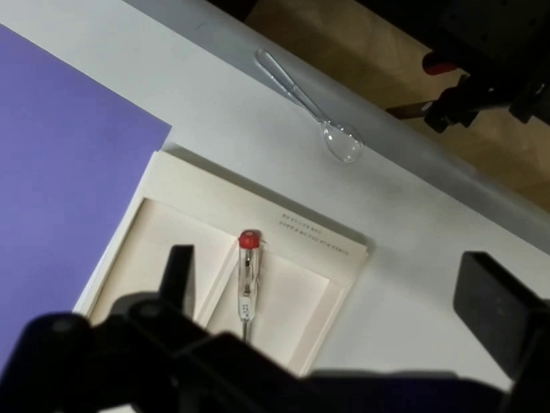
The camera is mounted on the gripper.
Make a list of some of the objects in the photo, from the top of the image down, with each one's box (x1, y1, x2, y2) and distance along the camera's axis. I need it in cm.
clear plastic spoon: [255, 49, 363, 163], 40.1 cm
red-capped screwdriver: [238, 230, 261, 343], 36.0 cm

